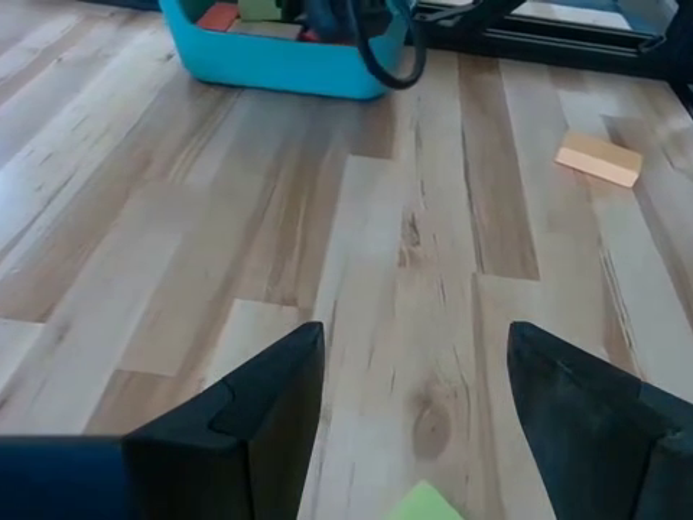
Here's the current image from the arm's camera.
Question: What's the camera's distance to point x=256, y=246? Tell me briefly.
Answer: Point x=256, y=246 sits about 28.7 centimetres away.

Question: what is distance of point x=497, y=301 to the camera
Tell me briefly.
Answer: Around 26.7 centimetres.

Question: Of point x=65, y=416 and point x=475, y=39, which one is farther from the camera? Tell me briefly.
Answer: Point x=475, y=39 is further away.

Question: What's the range from the camera to point x=674, y=123? Tell me briefly.
Answer: 41.4 centimetres from the camera.

Question: Estimate how far from the lens point x=276, y=357 is. Tell me briefly.
Answer: Point x=276, y=357 sits about 8.5 centimetres away.

Question: Depth reading at point x=683, y=133? Tell me briefly.
Answer: Looks like 40.3 centimetres.

